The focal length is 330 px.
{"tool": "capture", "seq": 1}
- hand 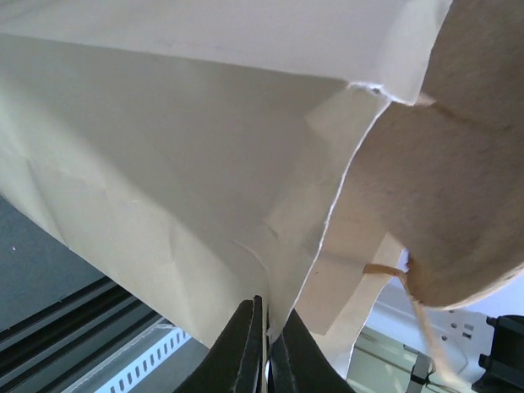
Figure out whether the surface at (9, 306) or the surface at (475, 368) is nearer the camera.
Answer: surface at (9, 306)
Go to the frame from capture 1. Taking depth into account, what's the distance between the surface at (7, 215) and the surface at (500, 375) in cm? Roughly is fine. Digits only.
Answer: 46
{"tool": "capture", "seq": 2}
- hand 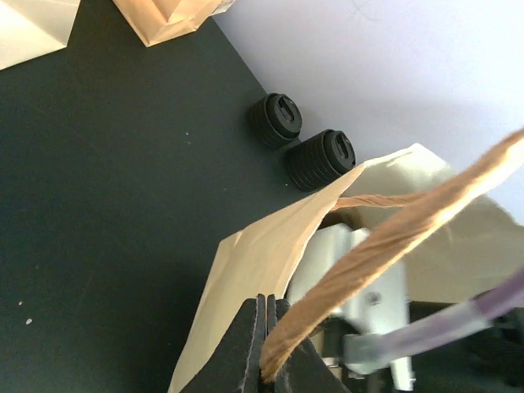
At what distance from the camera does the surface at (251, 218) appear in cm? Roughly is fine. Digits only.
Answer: 51
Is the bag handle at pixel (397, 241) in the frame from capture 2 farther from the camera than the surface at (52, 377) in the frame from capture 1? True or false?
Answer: false
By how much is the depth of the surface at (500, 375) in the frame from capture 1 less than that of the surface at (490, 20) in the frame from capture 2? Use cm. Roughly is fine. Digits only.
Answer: 15
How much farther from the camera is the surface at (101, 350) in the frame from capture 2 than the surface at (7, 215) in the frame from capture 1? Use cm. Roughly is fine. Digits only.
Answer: 7
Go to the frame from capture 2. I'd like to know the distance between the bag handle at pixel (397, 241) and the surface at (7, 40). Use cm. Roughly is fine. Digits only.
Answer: 39
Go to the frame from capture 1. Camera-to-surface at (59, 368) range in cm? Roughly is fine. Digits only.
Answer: 31
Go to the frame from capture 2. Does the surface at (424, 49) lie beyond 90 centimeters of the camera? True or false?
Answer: false
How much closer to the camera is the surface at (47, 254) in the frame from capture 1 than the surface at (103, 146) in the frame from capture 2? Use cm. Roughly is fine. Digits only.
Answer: 10
